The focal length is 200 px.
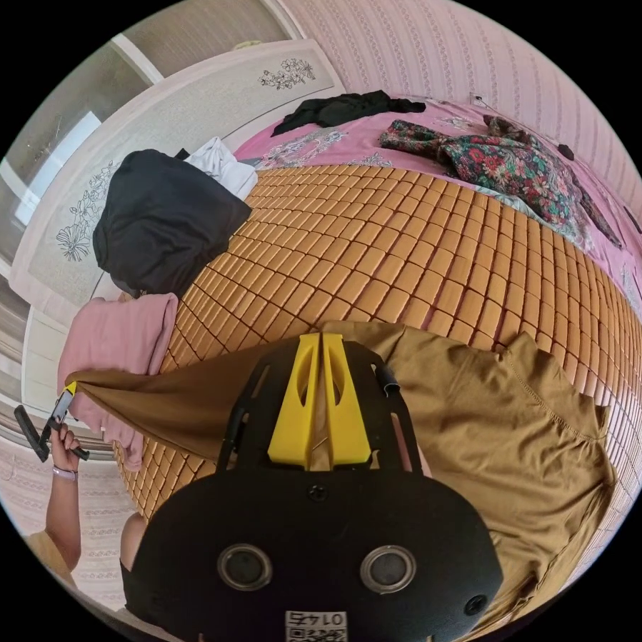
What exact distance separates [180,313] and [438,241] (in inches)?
15.54

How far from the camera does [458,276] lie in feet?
0.582

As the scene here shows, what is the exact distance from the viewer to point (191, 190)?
0.269 meters

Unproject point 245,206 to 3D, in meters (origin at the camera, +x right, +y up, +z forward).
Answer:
(-0.137, 0.213, 0.322)

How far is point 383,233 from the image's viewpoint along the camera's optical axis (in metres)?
0.224

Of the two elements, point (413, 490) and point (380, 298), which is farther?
point (380, 298)

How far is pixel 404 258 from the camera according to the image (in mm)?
203

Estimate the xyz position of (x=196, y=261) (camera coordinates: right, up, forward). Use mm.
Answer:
(-221, 108, 309)

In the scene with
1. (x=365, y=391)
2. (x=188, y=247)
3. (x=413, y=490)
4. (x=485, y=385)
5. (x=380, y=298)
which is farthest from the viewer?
(x=188, y=247)

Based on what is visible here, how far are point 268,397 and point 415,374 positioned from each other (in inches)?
5.06

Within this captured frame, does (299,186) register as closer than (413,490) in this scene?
No

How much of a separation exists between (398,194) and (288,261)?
0.186 meters

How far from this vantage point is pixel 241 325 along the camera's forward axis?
0.229m

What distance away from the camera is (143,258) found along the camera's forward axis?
286 mm

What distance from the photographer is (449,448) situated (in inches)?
4.72

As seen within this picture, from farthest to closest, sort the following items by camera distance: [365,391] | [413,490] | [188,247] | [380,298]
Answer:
[188,247] > [380,298] > [365,391] > [413,490]

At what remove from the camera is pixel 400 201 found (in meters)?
0.242

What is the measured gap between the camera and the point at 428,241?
0.667ft

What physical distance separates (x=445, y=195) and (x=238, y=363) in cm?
35.5

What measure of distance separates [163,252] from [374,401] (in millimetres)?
415

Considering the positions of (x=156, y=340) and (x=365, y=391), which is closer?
(x=365, y=391)

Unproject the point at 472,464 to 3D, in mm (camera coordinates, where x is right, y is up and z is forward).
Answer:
(123, -112, 107)

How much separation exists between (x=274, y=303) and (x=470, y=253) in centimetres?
23.3
